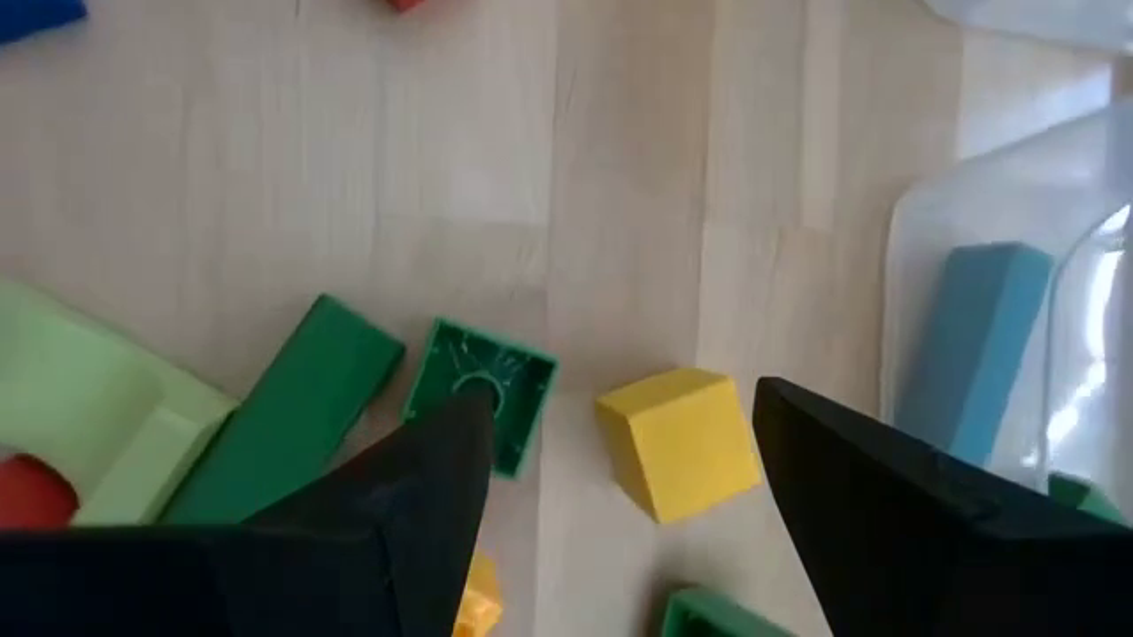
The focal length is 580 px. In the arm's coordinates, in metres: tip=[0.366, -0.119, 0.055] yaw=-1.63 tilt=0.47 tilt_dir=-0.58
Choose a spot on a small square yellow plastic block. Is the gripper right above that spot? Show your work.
Small square yellow plastic block: pixel (670, 418)
Where the gripper would land: (557, 393)
Offset right in the picture ≈ 0.023 m
Offset up in the picture ≈ -0.005 m
Picture right, in the arm's axes = (cos(yaw), sin(yaw)) = (cos(-1.63), sin(-1.63)) = (-0.059, -0.998)
Picture up, in the arm's axes = (-sin(yaw), cos(yaw)) = (0.998, -0.059)
Move = offset right × picture right + offset up × picture up = 0.023 × (-0.059, -0.998) + (-0.005) × (0.998, -0.059) = (-0.006, -0.023) m
Goal = tip + move = (0.366, -0.119) + (-0.006, -0.023) = (0.360, -0.142) m
Distance to move = √((-0.006)² + (-0.023)²) = 0.024 m
Lined up (within 0.02 m)? 0.024 ≥ 0.02, so no
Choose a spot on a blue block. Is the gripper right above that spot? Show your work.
Blue block: pixel (997, 273)
Where the gripper would land: (557, 393)
Offset right in the picture ≈ 0.130 m
Offset up in the picture ≈ 0.036 m
Picture right, in the arm's axes = (cos(yaw), sin(yaw)) = (cos(-1.63), sin(-1.63)) = (-0.059, -0.998)
Picture up, in the arm's axes = (-sin(yaw), cos(yaw)) = (0.998, -0.059)
Move = offset right × picture right + offset up × picture up = 0.130 × (-0.059, -0.998) + 0.036 × (0.998, -0.059) = (0.028, -0.132) m
Goal = tip + move = (0.366, -0.119) + (0.028, -0.132) = (0.394, -0.251) m
Distance to move = √(0.028² + (-0.132)²) = 0.135 m
Lined up (within 0.02 m)? 0.135 ≥ 0.02, so no
